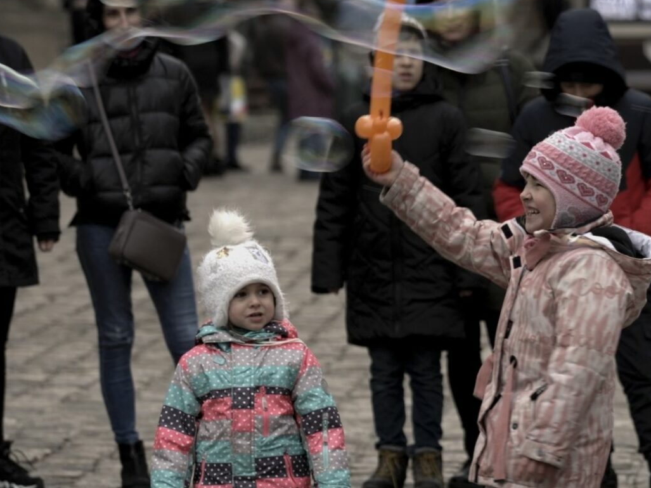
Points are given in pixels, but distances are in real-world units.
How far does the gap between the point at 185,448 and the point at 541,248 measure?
1.05 metres

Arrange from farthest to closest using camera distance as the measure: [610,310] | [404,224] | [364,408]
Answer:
[364,408]
[404,224]
[610,310]

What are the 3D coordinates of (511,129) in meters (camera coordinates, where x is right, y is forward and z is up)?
(0.68, 13.45, 0.42)

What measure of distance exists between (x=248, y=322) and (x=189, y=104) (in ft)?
13.2

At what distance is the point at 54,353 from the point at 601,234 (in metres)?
9.84

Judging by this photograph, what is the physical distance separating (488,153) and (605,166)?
376cm

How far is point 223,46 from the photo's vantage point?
118 feet

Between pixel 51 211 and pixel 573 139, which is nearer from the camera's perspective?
pixel 573 139

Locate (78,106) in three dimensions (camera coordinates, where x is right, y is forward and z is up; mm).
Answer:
(-885, 13240, 492)

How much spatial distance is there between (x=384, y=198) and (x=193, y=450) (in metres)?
0.84

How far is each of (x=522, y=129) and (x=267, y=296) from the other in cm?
303

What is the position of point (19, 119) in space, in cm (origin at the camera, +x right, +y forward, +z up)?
(-105, 1267, 43)

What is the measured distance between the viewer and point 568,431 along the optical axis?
8836 millimetres

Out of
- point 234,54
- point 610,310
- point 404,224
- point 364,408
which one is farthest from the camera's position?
point 234,54

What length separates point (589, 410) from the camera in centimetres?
906

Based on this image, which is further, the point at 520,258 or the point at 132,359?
the point at 132,359

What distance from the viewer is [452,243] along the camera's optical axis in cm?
977

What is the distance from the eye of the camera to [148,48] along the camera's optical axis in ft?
43.9

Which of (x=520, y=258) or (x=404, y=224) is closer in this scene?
(x=520, y=258)

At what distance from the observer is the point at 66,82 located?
1295 cm

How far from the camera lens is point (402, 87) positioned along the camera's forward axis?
13.0m

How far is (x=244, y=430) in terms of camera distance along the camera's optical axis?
9.50m

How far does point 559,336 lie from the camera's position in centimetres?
895
